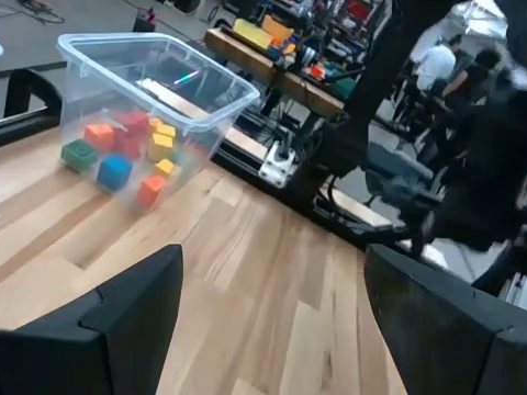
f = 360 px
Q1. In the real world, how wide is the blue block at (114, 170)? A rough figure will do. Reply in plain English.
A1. The span of the blue block at (114, 170) from edge to edge is 4 centimetres.

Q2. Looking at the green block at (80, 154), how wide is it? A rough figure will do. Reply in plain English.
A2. The green block at (80, 154) is roughly 4 centimetres across.

